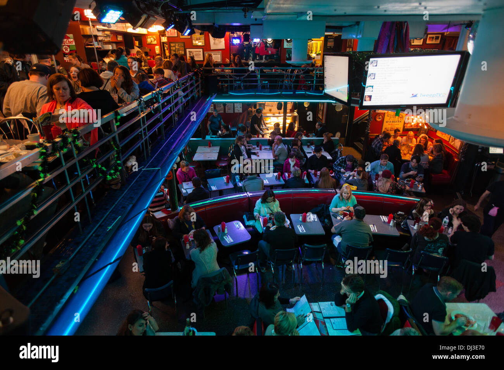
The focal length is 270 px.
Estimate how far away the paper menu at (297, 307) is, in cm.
349.0
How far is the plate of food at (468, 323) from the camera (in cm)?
307.0
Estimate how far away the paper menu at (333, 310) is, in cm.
346.9
